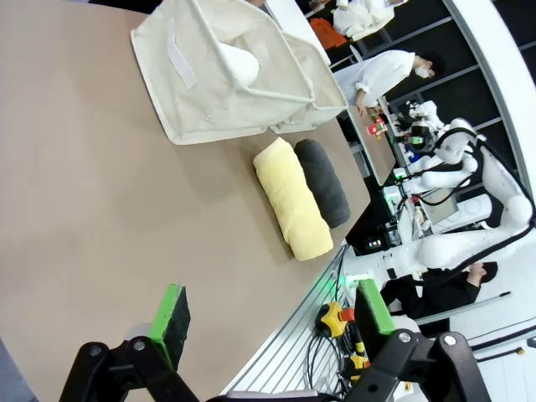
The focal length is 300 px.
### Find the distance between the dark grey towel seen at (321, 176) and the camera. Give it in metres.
about 0.662 metres

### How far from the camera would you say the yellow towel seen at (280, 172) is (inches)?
about 20.8 inches

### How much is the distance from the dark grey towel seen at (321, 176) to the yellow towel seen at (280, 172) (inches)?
about 6.5 inches

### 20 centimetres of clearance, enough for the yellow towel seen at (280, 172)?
yes

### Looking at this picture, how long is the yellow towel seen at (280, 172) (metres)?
about 0.210 metres

